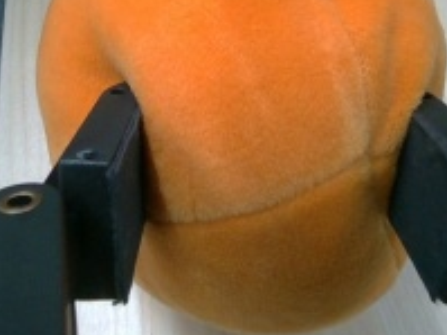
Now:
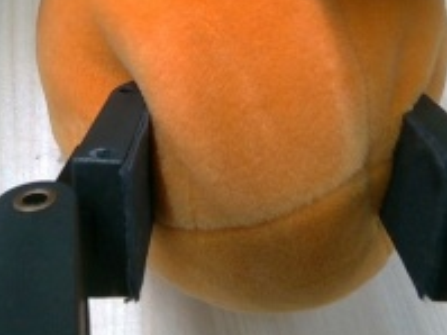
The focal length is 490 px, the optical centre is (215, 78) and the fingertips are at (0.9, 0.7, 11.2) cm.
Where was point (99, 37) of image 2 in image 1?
[94, 44]
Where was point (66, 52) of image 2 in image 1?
[62, 68]
